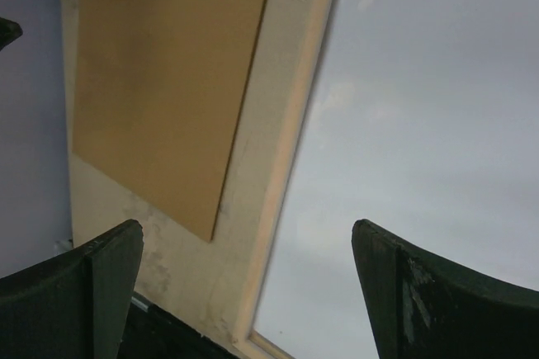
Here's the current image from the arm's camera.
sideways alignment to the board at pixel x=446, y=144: Right 14.3 cm
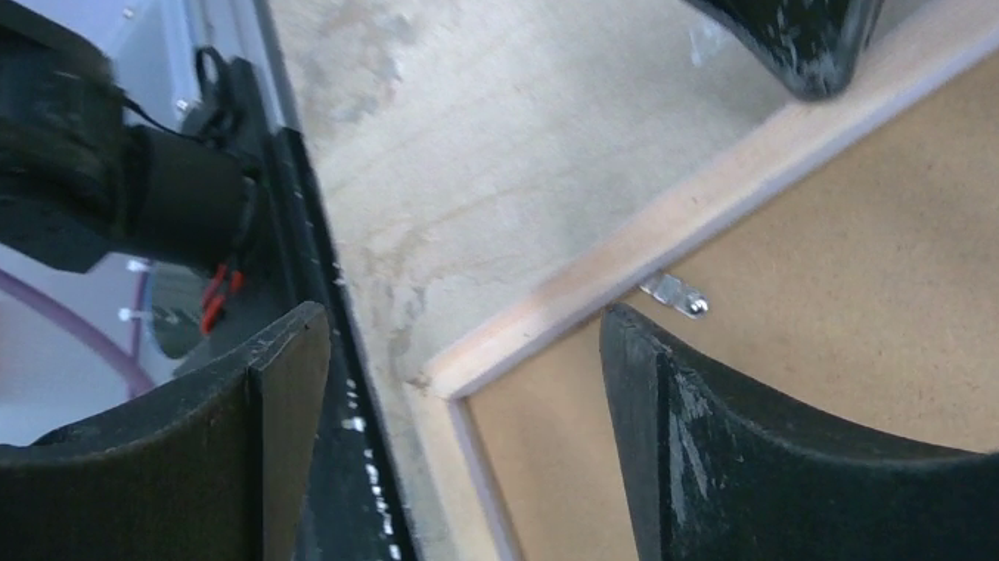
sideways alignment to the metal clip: Right 5.8 cm
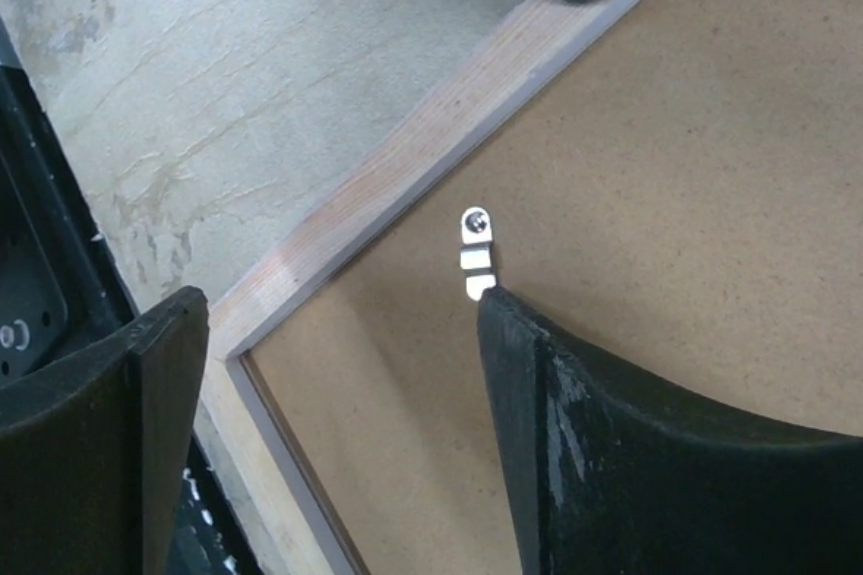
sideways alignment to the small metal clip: Right 3.2 cm
